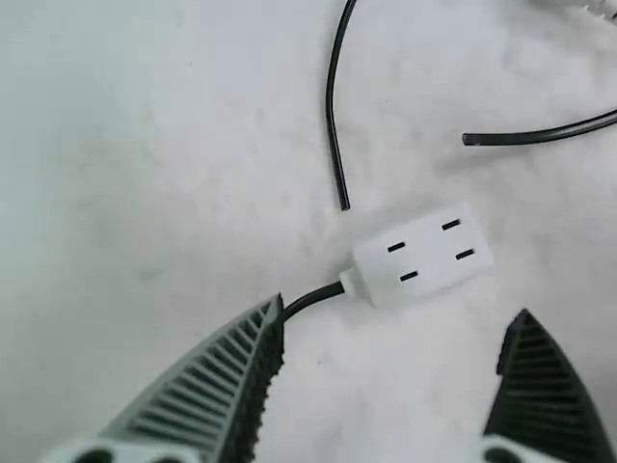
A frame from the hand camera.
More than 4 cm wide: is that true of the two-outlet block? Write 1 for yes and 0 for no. 0
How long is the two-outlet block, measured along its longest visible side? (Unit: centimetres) 6
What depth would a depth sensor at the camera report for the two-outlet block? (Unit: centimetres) 16
